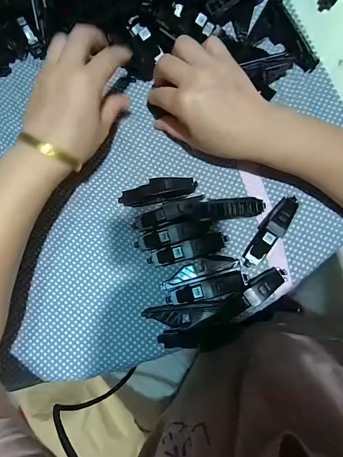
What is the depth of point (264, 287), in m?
0.29
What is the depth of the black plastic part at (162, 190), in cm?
31.4
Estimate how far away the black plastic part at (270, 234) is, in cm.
29.9
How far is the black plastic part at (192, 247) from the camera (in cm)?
31.1
